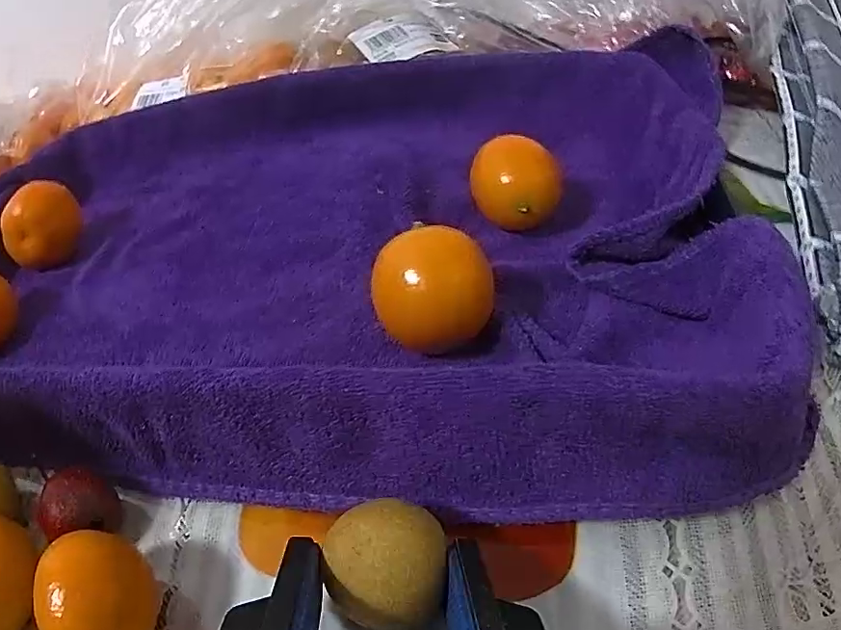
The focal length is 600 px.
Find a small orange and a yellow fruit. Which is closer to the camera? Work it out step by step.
Small orange: at (432, 277), depth ≈ 14.7 cm
Yellow fruit: at (383, 551), depth ≈ 11.0 cm
Compare the depths: 11.0 < 14.7
Closer to the camera: yellow fruit
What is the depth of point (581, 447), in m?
0.11
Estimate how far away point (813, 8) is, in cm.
18.5
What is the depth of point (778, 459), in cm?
10.9
